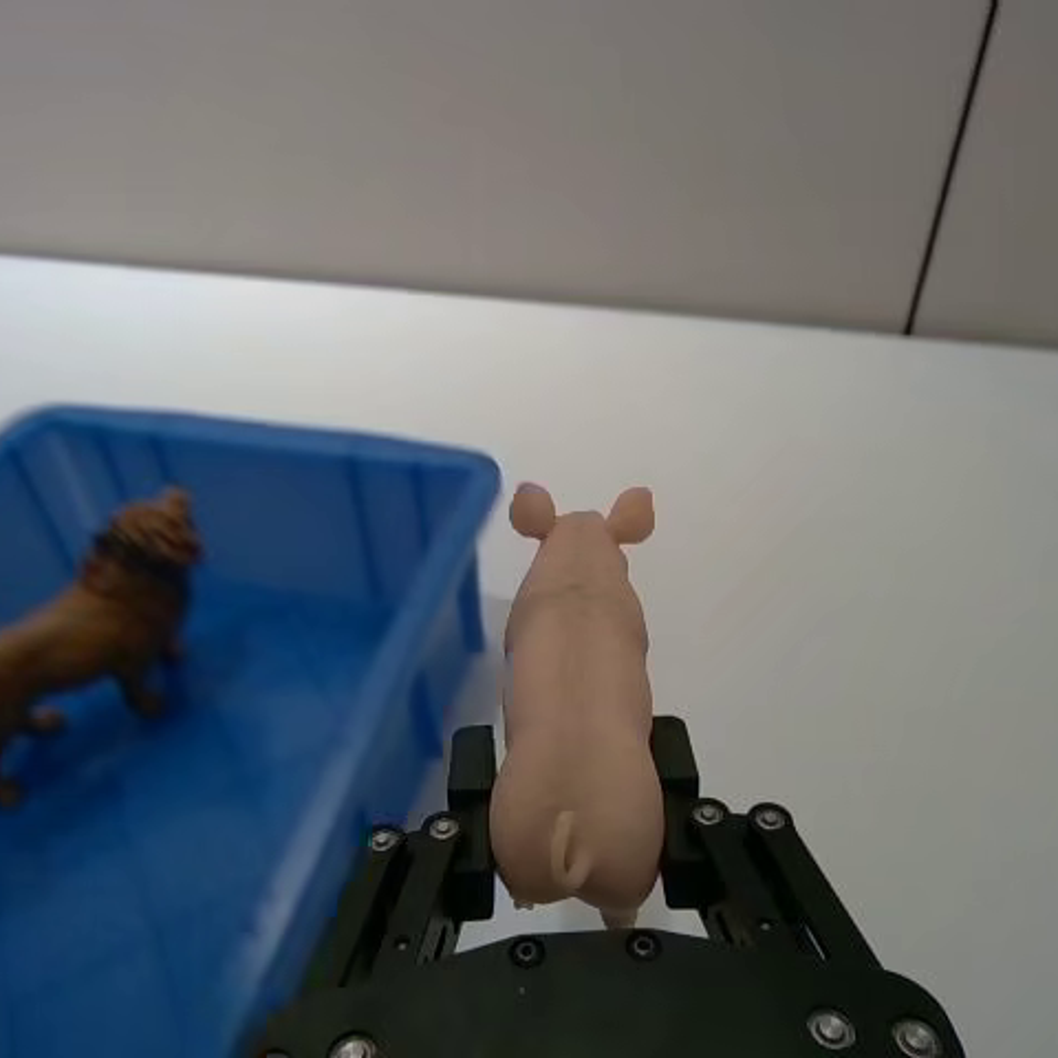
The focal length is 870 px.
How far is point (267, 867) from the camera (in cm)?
24.9
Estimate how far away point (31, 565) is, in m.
0.307
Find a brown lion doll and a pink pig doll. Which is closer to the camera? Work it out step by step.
Brown lion doll: at (60, 649), depth: about 25.3 cm
Pink pig doll: at (571, 686), depth: about 15.8 cm
Depths: 15.8 < 25.3
Answer: pink pig doll
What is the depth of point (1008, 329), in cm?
48.9
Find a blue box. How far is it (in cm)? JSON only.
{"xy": [397, 640], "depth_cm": 22.5}
